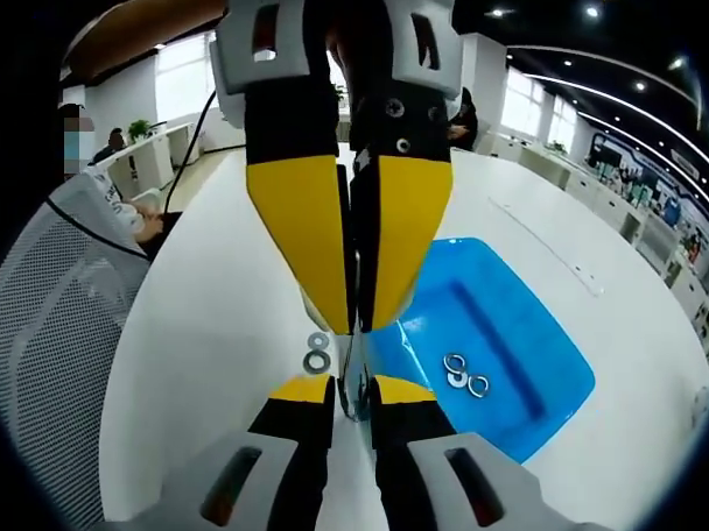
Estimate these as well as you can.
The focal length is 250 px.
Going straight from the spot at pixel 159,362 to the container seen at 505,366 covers 28 cm.
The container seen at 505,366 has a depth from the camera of 16 cm.
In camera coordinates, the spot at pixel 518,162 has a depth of 237 cm.
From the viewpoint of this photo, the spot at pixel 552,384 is 12 cm away.
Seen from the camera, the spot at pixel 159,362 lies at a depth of 14 cm.
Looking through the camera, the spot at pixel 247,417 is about 13 cm away.
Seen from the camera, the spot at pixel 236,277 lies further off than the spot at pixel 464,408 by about 9 cm.
